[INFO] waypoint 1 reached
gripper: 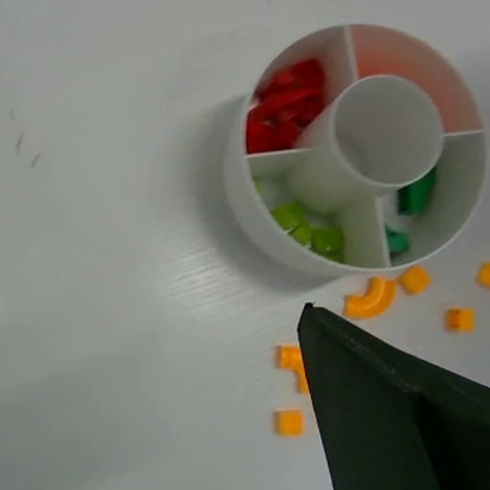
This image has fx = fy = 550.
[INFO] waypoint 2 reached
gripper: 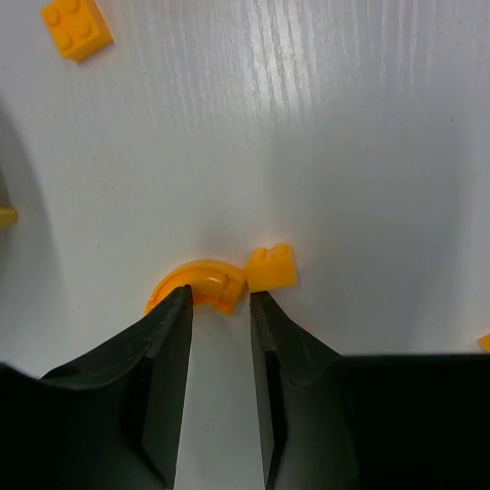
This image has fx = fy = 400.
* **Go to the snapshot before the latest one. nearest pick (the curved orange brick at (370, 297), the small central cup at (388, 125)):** The small central cup.
